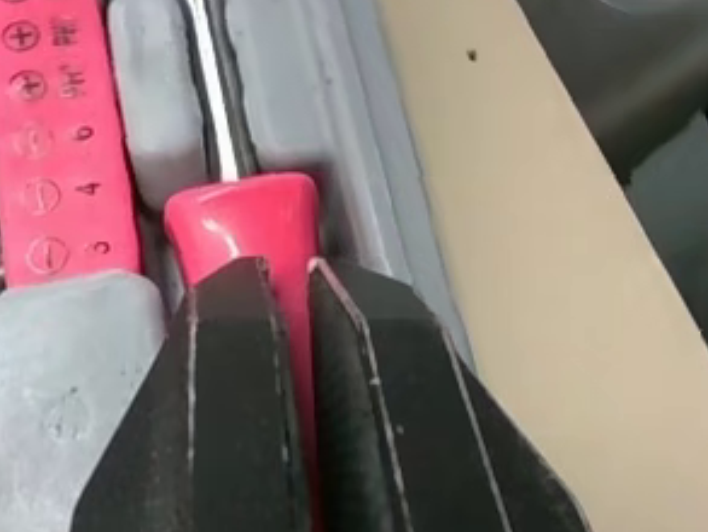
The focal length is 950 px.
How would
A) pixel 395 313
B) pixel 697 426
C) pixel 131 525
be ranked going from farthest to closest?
pixel 697 426 > pixel 395 313 > pixel 131 525

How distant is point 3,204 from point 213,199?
0.080ft

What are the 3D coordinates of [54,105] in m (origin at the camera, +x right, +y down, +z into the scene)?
(-0.037, -0.020, 0.113)

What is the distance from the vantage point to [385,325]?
0.079 meters

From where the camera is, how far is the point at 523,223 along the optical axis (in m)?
0.125

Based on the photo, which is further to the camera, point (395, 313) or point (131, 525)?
point (395, 313)

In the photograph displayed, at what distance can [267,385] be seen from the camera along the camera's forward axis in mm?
73

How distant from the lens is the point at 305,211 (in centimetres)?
10.8

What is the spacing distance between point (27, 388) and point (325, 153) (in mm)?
44

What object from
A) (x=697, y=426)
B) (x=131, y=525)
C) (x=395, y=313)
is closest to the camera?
(x=131, y=525)

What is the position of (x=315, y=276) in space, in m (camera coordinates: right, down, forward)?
(-0.004, 0.001, 0.099)

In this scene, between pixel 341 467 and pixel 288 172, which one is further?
pixel 288 172

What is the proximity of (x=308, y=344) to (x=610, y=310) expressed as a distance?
0.138ft

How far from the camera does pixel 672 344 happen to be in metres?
0.120

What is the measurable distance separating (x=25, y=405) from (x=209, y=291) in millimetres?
23

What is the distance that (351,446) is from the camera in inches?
2.81

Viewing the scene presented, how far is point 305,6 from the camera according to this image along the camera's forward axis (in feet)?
0.400

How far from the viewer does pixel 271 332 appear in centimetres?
8.4

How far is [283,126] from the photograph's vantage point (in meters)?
0.116

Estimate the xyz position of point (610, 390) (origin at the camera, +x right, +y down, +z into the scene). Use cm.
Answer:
(3.0, 1.5, 11.7)

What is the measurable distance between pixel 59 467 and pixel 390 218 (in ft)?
0.148

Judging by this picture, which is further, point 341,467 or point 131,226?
point 131,226

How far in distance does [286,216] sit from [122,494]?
0.047 metres
